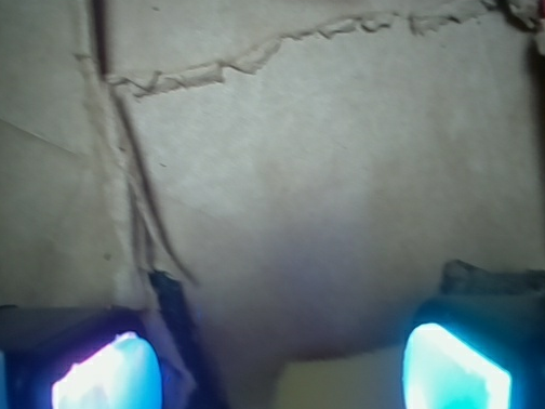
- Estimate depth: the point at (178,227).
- about 0.087 meters
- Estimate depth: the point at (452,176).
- about 0.092 meters
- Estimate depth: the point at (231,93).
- about 0.087 meters
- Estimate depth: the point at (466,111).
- about 0.091 meters
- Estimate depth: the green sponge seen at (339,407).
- about 0.093 meters
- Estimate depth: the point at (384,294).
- about 0.092 meters
